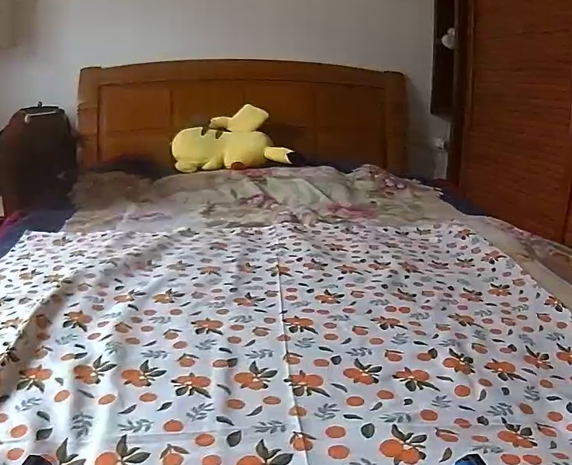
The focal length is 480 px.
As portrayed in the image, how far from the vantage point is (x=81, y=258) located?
3.371 ft

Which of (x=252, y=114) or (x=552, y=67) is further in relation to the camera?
(x=252, y=114)

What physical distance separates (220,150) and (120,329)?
1302mm

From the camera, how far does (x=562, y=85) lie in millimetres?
1225

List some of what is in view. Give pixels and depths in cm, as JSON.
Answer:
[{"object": "orange-print cloth", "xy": [257, 394], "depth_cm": 52.6}, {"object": "bed", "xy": [241, 103], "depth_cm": 206.0}]

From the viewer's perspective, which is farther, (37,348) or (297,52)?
(297,52)

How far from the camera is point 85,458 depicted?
15.76 inches

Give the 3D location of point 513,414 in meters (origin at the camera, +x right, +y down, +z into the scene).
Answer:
(0.273, 0.201, 0.490)

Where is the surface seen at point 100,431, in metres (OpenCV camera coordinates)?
(-0.192, 0.199, 0.434)

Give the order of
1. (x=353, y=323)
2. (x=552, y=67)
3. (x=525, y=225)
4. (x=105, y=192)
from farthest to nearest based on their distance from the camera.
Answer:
(x=105, y=192)
(x=525, y=225)
(x=552, y=67)
(x=353, y=323)

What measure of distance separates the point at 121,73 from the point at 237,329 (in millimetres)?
1677

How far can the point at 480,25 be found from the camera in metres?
1.675

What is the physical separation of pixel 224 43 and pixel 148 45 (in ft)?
1.125

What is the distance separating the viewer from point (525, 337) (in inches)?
26.95

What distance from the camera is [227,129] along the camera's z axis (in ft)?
6.447

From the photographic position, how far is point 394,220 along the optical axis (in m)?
1.404

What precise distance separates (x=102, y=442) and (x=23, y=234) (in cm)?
95.9

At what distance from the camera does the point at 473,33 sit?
5.689ft
